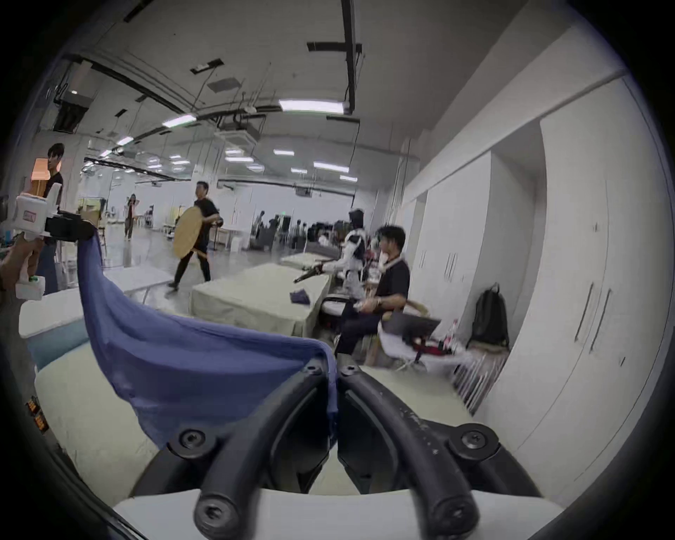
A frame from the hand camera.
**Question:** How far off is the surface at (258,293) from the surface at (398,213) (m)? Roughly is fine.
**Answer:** 4.7 m.

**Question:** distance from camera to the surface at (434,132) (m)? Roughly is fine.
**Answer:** 4.6 m.

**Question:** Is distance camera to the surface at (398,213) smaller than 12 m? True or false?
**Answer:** True.

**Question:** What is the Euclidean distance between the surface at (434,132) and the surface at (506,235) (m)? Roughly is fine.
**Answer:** 5.2 m.

